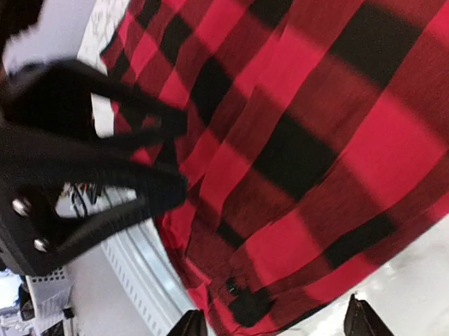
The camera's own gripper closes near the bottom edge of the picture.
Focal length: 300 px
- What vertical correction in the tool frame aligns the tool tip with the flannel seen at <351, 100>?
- Up: 61 millimeters.
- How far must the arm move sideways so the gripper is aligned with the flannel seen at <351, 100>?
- Right: 41 millimeters.
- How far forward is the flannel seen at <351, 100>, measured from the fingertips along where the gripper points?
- 75 millimeters.
